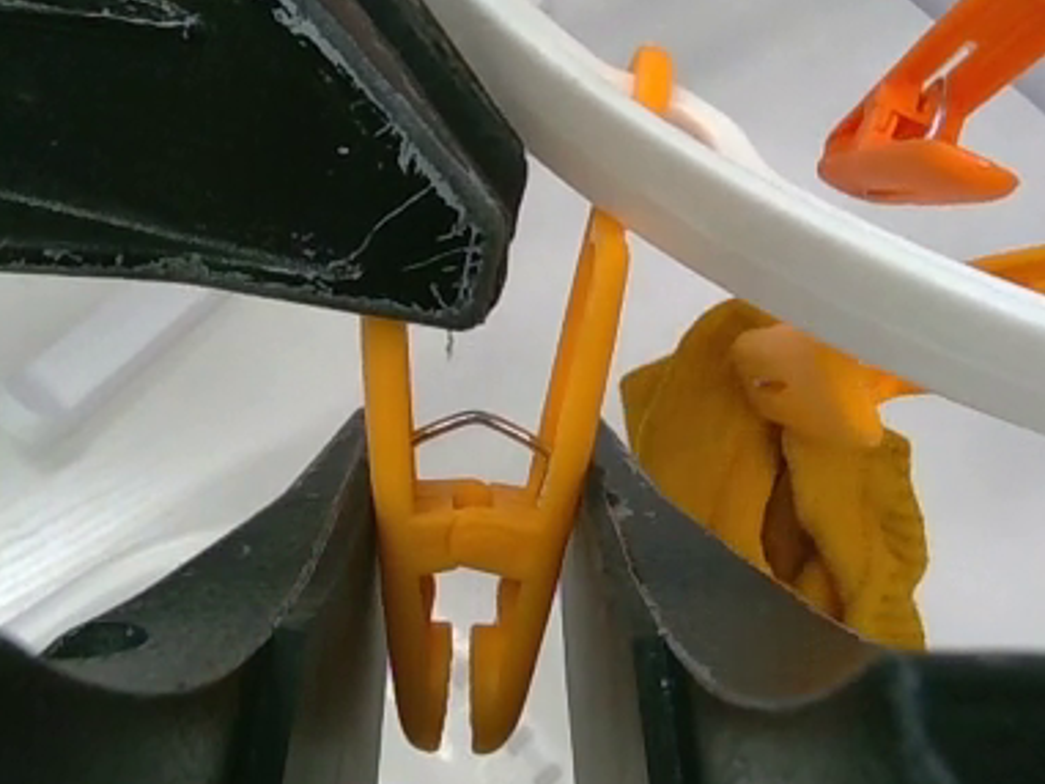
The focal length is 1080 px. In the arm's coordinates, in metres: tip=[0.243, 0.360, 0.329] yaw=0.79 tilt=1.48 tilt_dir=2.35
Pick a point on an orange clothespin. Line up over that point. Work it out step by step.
Orange clothespin: at (481, 552)
Spot straight below the gripper: (480, 431)
Gap right in the image ~ -0.003 m
Gap up in the image ~ -0.027 m
Image right, in the arm's axes = (cos(yaw), sin(yaw)) = (cos(0.79), sin(0.79)) = (0.704, 0.710)
Image up, in the arm's axes = (-sin(yaw), cos(yaw)) = (-0.710, 0.704)
Move = gap right * image right + gap up * image up = -0.003 * (0.704, 0.710) + (-0.027) * (-0.710, 0.704) = (0.017, -0.021) m
New position = tip + move = (0.243, 0.360) + (0.017, -0.021) = (0.260, 0.339) m
Distance to move = sqrt(0.017**2 + (-0.021)**2) = 0.027 m
Lined up before the move (within 0.02 m)? 0.027 >= 0.02, so no
